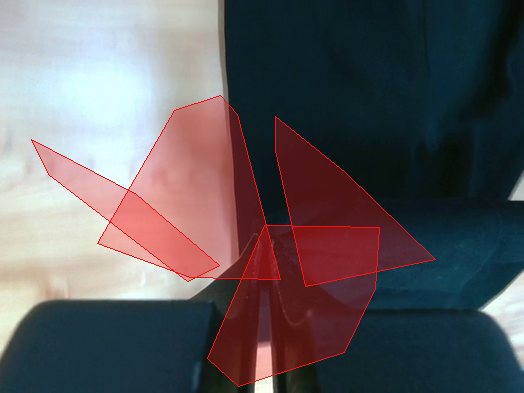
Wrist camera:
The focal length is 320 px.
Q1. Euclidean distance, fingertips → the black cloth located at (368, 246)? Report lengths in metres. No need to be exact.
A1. It's 0.06 meters.

